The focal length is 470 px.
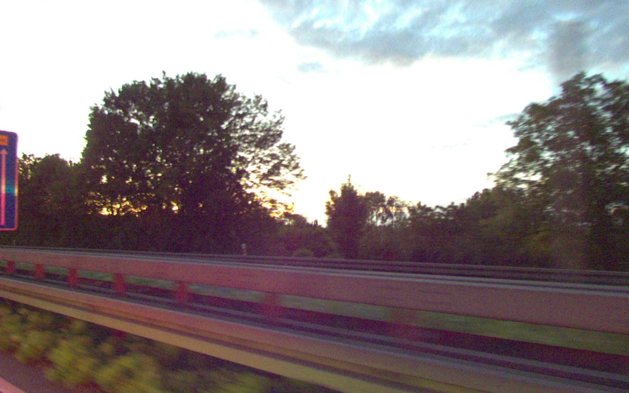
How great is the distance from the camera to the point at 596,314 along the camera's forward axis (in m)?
9.82

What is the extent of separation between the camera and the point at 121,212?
111 ft

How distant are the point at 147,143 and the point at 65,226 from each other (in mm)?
18655

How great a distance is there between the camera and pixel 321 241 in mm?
54098

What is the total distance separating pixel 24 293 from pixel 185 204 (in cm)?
2151

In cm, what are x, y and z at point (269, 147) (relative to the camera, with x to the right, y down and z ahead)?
(-298, -306, 3022)

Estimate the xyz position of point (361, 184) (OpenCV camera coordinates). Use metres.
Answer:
(3.43, -0.84, 34.80)

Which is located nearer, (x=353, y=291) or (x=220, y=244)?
(x=353, y=291)

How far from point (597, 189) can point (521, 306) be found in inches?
717

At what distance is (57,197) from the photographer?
129 feet

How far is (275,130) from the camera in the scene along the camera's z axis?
27092mm

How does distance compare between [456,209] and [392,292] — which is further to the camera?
[456,209]

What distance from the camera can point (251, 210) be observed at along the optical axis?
28287mm

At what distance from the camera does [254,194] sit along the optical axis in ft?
98.0

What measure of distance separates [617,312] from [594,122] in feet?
66.9

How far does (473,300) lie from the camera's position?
11.7 meters

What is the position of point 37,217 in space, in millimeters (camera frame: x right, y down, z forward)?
(-27445, 2068, 44756)

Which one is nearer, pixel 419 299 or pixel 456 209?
pixel 419 299

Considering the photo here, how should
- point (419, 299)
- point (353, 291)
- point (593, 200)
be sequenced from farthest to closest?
point (593, 200)
point (353, 291)
point (419, 299)

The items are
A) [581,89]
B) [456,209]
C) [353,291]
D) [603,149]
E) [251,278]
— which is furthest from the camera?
[456,209]

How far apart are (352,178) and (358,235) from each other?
417 centimetres

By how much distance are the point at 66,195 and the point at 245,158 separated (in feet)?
58.5

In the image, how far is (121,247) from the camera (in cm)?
3262
